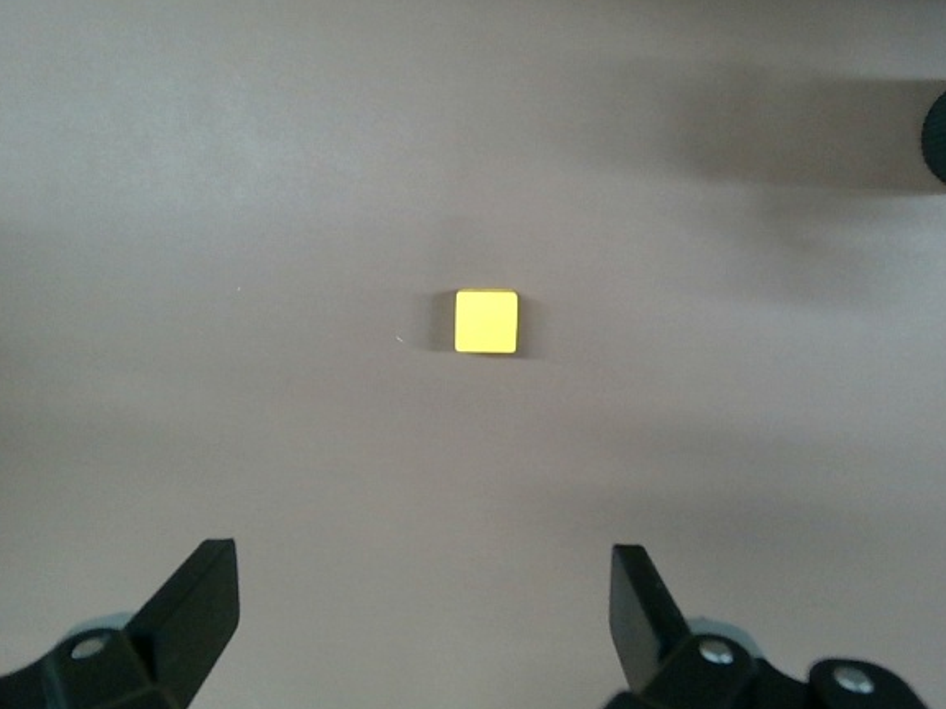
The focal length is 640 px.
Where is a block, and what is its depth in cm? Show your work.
Location: (488, 311)
Edges: (455, 321), (518, 321)
Apparent span = 518 - 455 = 63 px
Physical span ≈ 5.1 cm
Distance = focal length * physical span / apparent span = 640 * 5.1 / 63 = 51.8 cm
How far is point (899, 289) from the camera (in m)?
0.559
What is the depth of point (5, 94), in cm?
55.0
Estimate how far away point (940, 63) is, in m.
0.537
